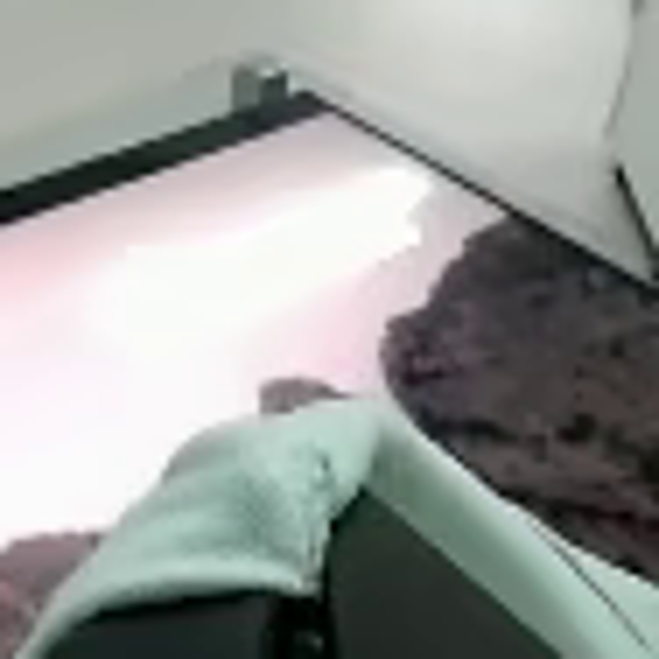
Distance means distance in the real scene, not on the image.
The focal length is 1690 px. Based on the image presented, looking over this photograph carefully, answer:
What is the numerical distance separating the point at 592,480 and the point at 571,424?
0.066 meters

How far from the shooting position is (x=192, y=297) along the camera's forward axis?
130.6 centimetres

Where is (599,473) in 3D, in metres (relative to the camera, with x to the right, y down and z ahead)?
(0.191, 0.102, 1.200)

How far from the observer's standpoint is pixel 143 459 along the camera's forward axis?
112.9cm

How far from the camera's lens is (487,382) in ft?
4.180

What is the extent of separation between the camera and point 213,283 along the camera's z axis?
4.364 ft

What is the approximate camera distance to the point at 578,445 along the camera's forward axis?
122.6 cm

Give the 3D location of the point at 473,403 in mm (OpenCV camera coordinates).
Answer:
(106, 54, 1248)

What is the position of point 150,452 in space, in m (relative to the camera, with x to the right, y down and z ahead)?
(-0.120, 0.083, 1.135)

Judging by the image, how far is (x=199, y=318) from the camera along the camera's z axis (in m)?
1.283

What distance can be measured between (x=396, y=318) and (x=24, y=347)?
11.66 inches

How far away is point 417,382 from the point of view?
4.130ft

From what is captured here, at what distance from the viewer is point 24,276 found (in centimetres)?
129.0

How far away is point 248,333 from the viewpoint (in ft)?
4.189
